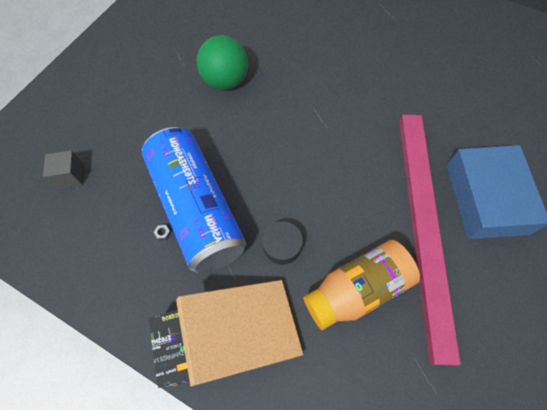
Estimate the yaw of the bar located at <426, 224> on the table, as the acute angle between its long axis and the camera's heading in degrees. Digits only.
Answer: 5
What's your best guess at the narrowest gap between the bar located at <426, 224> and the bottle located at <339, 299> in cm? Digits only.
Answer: 1
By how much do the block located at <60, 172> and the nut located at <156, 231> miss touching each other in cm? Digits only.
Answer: 10
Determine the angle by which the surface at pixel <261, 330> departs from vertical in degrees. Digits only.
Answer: 64
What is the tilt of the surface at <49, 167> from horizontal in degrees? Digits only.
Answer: 0
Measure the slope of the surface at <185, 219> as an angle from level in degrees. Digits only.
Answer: 26
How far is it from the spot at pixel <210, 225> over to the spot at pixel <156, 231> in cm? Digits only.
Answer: 8
